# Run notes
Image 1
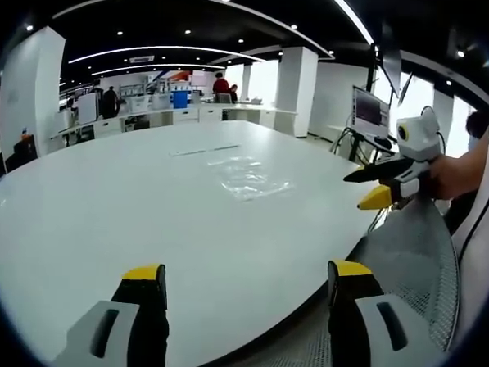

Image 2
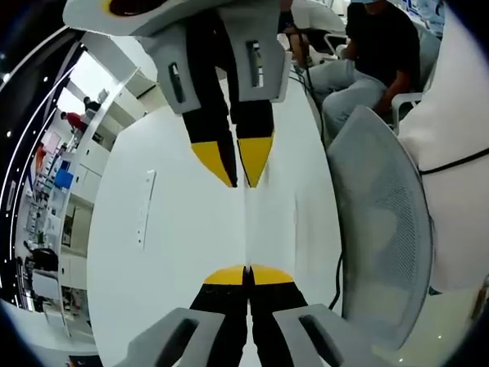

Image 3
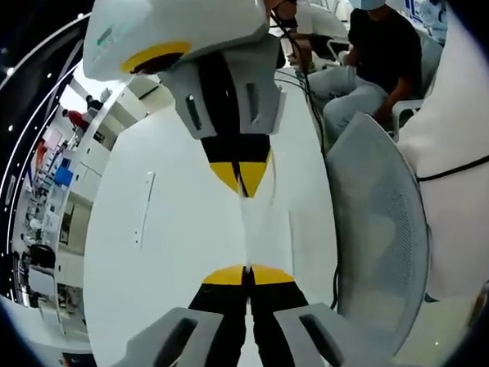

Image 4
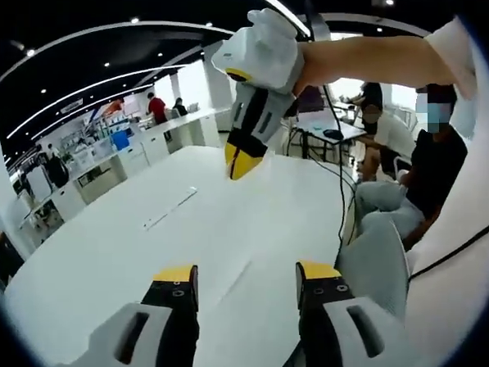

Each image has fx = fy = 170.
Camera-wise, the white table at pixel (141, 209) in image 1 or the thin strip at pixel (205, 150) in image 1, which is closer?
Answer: That would be the white table.
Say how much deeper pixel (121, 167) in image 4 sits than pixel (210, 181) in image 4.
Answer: Pixel (121, 167) in image 4 sits 127.8 cm further back.
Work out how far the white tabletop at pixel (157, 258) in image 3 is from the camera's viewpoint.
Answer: It's 43.5 cm away.
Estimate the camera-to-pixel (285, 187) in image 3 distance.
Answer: Looks like 39.9 cm.
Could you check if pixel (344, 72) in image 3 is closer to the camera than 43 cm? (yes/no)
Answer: No.
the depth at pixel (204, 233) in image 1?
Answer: The depth is 27.9 cm.
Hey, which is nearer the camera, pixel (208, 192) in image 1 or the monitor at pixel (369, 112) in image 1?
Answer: It's pixel (208, 192) in image 1.
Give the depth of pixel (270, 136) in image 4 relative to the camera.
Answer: About 18.8 cm from the camera.
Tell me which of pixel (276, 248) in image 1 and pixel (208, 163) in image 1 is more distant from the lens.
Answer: Pixel (208, 163) in image 1 is deeper.
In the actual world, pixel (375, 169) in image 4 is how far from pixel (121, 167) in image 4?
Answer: Roughly 325.2 cm.
